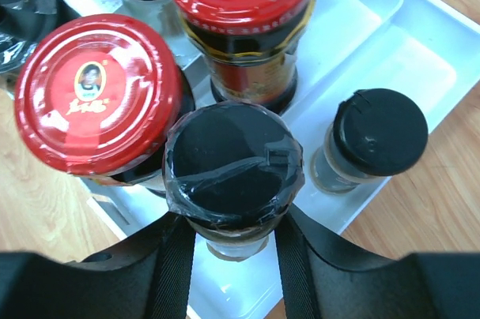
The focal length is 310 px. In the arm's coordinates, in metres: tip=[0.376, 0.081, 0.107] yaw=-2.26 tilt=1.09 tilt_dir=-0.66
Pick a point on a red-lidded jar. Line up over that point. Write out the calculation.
Red-lidded jar: at (103, 89)
Where the gripper would land: (235, 204)
Gap right in the image ≈ -0.047 m
Gap up in the image ≈ 0.039 m
Image right, in the arm's axes = (cos(yaw), sin(yaw)) = (cos(-2.26), sin(-2.26)) = (-0.636, -0.772)
Image up, in the arm's axes = (-sin(yaw), cos(yaw)) = (0.772, -0.636)
Move = gap right * image right + gap up * image up = -0.047 * (-0.636, -0.772) + 0.039 * (0.772, -0.636) = (0.060, 0.011) m
Goal = tip + move = (0.376, 0.081) + (0.060, 0.011) = (0.436, 0.092) m
Distance to move = sqrt(0.060^2 + 0.011^2) = 0.061 m
Lined up before moving (within 0.02 m)? 0.061 >= 0.02, so no
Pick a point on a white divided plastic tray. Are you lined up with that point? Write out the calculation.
White divided plastic tray: at (379, 33)
Where the gripper would land: (235, 204)
Gap right in the image ≈ 0.109 m
Gap up in the image ≈ 0.142 m
Image right, in the arm's axes = (cos(yaw), sin(yaw)) = (cos(-2.26), sin(-2.26)) = (-0.636, -0.772)
Image up, in the arm's axes = (-sin(yaw), cos(yaw)) = (0.772, -0.636)
Move = gap right * image right + gap up * image up = 0.109 * (-0.636, -0.772) + 0.142 * (0.772, -0.636) = (0.040, -0.174) m
Goal = tip + move = (0.376, 0.081) + (0.040, -0.174) = (0.416, -0.093) m
Distance to move = sqrt(0.040^2 + (-0.174)^2) = 0.179 m
Lined up (within 0.02 m)? 0.179 >= 0.02, so no
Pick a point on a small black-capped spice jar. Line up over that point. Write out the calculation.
Small black-capped spice jar: at (376, 140)
Where the gripper would land: (235, 204)
Gap right in the image ≈ 0.062 m
Gap up in the image ≈ 0.027 m
Image right, in the arm's axes = (cos(yaw), sin(yaw)) = (cos(-2.26), sin(-2.26)) = (-0.636, -0.772)
Image up, in the arm's axes = (-sin(yaw), cos(yaw)) = (0.772, -0.636)
Move = gap right * image right + gap up * image up = 0.062 * (-0.636, -0.772) + 0.027 * (0.772, -0.636) = (-0.019, -0.065) m
Goal = tip + move = (0.376, 0.081) + (-0.019, -0.065) = (0.357, 0.016) m
Distance to move = sqrt((-0.019)^2 + (-0.065)^2) = 0.068 m
Lined up before moving (within 0.02 m)? 0.068 >= 0.02, so no
